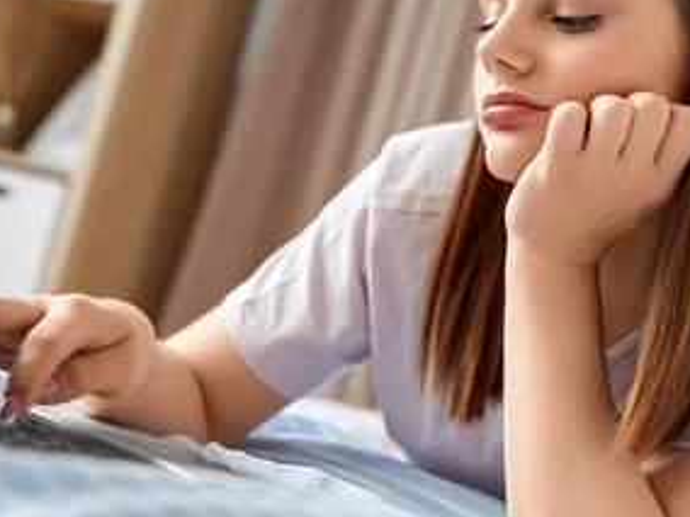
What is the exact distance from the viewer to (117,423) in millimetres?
1017

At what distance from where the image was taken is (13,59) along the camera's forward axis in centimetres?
305

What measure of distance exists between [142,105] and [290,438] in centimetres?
179

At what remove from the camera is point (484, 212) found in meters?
1.16

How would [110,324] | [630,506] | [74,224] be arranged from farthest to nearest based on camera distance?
[74,224], [110,324], [630,506]

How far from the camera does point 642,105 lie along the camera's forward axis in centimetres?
96

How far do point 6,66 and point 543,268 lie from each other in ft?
7.62

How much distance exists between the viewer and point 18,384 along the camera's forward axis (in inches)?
33.4

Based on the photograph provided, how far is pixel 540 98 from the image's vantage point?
102cm

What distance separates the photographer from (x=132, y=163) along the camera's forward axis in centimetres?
289

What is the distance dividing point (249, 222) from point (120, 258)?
0.29 metres

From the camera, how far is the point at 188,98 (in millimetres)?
3024

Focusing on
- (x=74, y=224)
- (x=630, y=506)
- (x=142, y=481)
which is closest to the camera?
(x=142, y=481)

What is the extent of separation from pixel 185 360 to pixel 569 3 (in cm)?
43

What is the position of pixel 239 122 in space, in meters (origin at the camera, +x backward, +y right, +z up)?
(-2.97, -0.23, 0.30)

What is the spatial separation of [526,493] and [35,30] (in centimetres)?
247

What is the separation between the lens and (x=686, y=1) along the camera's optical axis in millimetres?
1031

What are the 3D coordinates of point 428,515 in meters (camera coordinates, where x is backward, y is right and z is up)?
(-0.90, 0.06, -0.17)

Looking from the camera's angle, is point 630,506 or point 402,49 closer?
point 630,506

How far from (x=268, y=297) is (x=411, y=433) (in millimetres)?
178

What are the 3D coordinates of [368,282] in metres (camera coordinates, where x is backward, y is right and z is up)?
(-1.20, 0.02, -0.02)

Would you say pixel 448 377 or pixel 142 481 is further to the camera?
pixel 448 377
